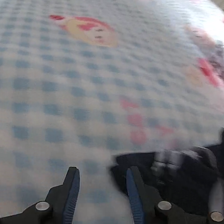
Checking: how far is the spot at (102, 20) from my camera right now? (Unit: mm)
353
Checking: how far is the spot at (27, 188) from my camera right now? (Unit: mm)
111
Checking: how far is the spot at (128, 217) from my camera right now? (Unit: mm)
127
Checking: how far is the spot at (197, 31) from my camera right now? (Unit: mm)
597
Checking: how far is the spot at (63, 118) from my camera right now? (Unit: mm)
162
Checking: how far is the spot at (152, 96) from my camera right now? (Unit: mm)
238
